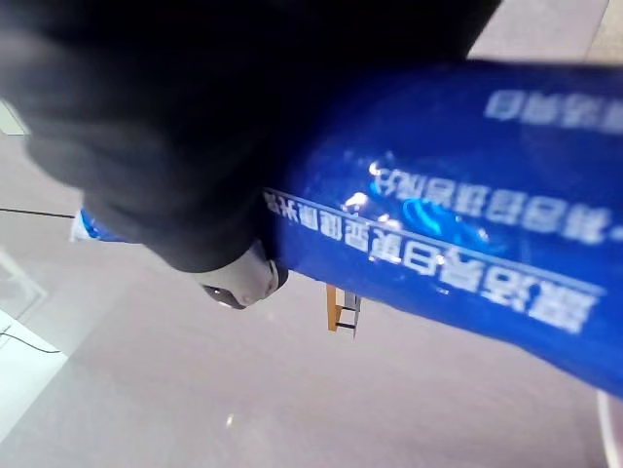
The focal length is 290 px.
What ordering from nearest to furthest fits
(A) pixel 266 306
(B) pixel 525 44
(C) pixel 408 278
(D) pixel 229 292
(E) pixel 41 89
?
(E) pixel 41 89
(C) pixel 408 278
(D) pixel 229 292
(B) pixel 525 44
(A) pixel 266 306

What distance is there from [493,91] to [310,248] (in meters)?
0.048

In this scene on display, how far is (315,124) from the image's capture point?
0.065 meters

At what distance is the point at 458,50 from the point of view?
63 millimetres

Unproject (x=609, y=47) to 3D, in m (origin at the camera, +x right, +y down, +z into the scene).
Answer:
(0.258, -0.167, 0.238)

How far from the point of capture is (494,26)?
28.1cm

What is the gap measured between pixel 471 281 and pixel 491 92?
33 mm

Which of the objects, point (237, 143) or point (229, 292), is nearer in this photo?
point (237, 143)

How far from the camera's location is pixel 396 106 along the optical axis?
58mm

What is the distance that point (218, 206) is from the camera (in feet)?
0.208

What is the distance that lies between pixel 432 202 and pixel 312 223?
0.027 metres

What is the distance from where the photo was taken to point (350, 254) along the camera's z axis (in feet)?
0.222

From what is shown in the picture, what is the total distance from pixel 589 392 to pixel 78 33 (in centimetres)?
88.9

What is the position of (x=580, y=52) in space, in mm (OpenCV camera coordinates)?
(263, -183, 271)

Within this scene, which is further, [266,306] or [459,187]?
[266,306]

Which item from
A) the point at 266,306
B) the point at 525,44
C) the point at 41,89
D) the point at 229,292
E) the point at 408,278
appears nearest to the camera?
the point at 41,89

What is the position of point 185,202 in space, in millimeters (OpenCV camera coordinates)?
(-23, -8, 58)

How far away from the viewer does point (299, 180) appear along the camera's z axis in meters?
0.068

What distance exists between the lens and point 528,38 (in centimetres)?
27.8

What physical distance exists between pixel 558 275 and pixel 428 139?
3.0 cm

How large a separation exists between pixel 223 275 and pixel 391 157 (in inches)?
2.09

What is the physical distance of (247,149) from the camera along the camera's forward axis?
60mm

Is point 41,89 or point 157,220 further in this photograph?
point 157,220
